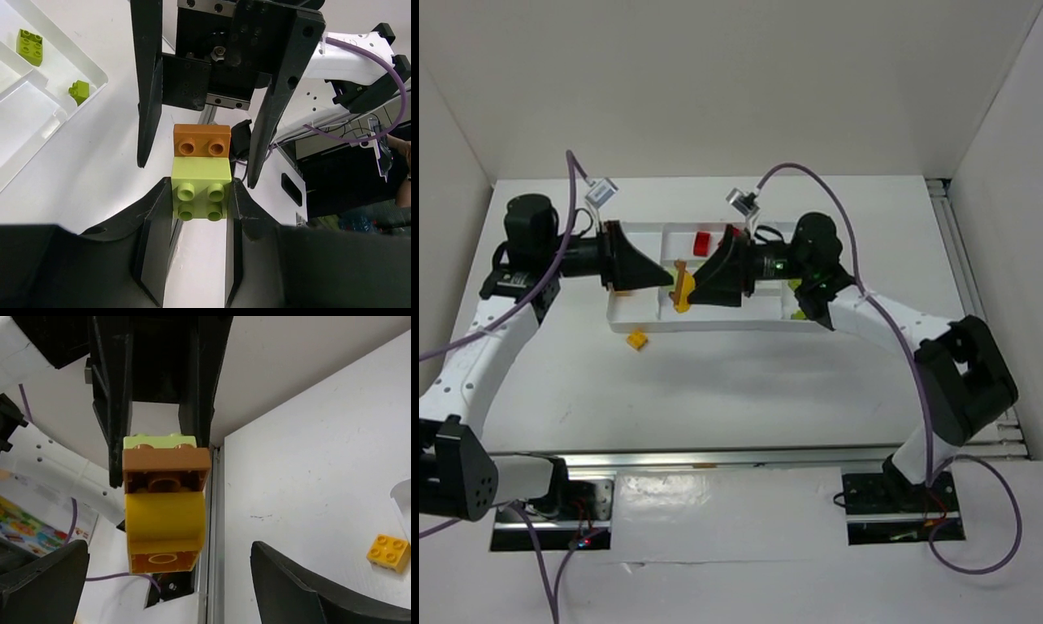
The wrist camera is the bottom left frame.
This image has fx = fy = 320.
the yellow lego at (164, 526) z-depth: 123 millimeters.
